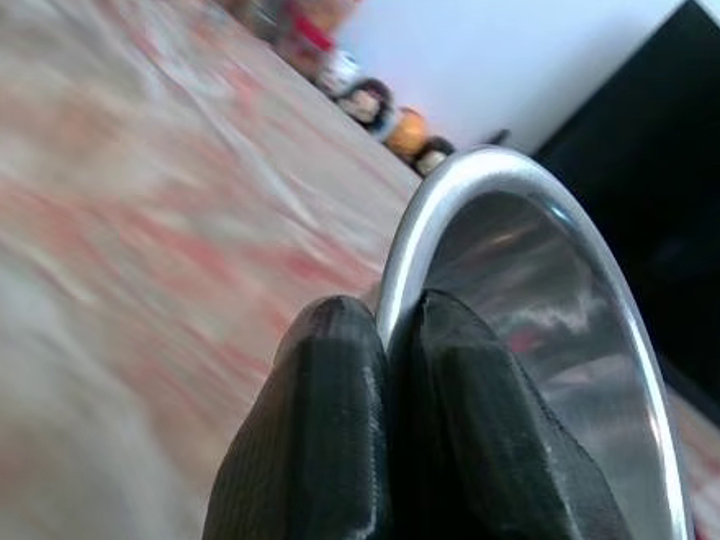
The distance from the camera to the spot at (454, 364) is 7.3 cm.
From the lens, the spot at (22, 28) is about 37.9 cm away.
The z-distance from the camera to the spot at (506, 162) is 13.1 cm.
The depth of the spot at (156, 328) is 26.7 cm.
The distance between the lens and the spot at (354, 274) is 45.5 cm.
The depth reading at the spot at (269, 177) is 47.6 cm.
